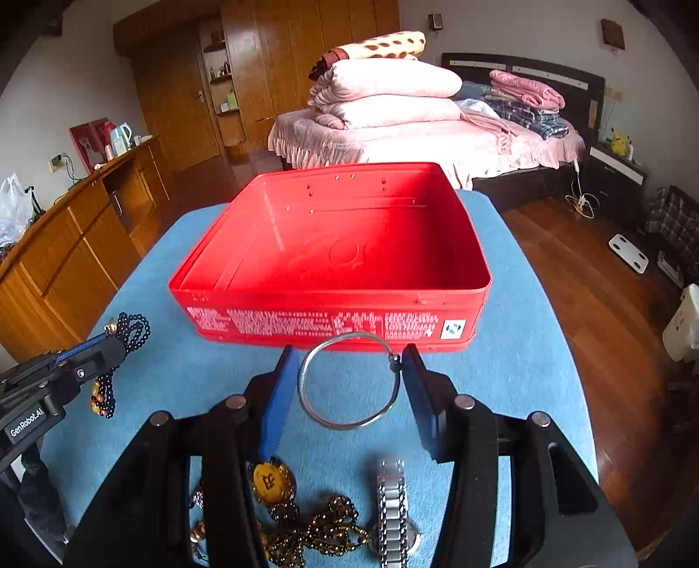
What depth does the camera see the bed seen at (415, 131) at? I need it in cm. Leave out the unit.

92.7

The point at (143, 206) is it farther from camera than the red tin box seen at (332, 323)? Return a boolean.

True

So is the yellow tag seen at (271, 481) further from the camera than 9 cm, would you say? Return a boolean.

True

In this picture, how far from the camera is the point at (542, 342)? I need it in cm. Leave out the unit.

18.6

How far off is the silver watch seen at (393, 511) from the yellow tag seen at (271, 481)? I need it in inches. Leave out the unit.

3.1

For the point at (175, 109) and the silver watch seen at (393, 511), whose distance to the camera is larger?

point at (175, 109)

